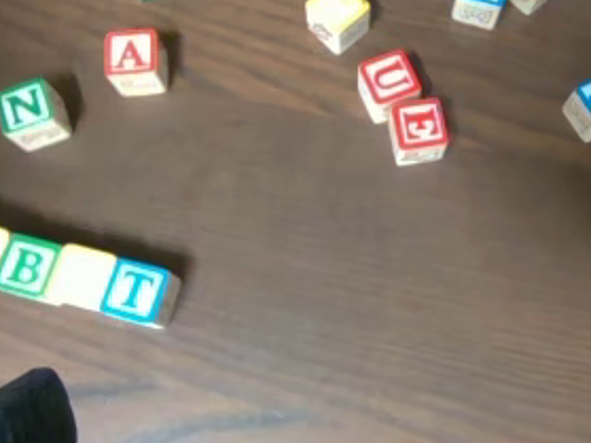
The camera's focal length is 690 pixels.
**The surface at (13, 153): how much farther than the surface at (560, 380), in cm?**
around 6.2 centimetres

**distance from camera to the surface at (407, 295), in cm?**
around 40.8 centimetres

**Work out how far the surface at (310, 441) is from the surface at (560, 380). (in cm)**
around 14.7 centimetres

**the depth at the surface at (60, 295), in cm?**
around 39.5 centimetres

**How much distance lies between the surface at (13, 153) and the surface at (407, 295), point to point, in cm?**
around 25.7 centimetres

**Guess how far the surface at (234, 15) is from the lens. (in cm)**
around 46.3 centimetres

